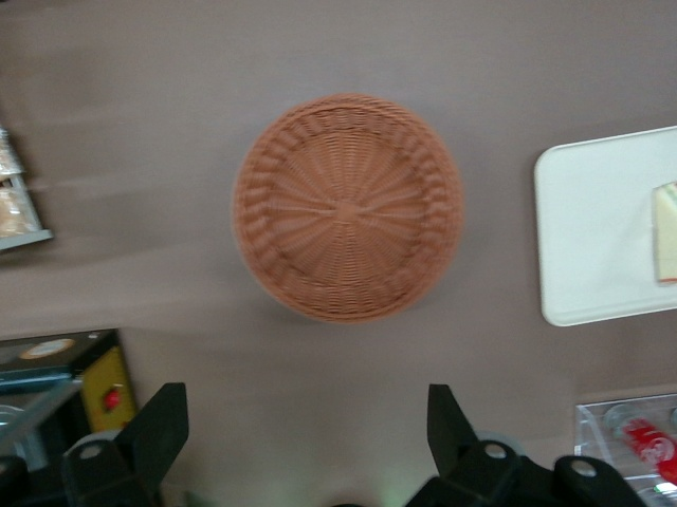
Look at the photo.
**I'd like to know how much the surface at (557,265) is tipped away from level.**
1°

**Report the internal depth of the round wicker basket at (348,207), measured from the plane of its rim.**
4.4 cm

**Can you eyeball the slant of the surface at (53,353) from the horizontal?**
90°

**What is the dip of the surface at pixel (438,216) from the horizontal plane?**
56°

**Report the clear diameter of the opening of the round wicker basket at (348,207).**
27.5 cm

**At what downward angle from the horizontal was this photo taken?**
78°

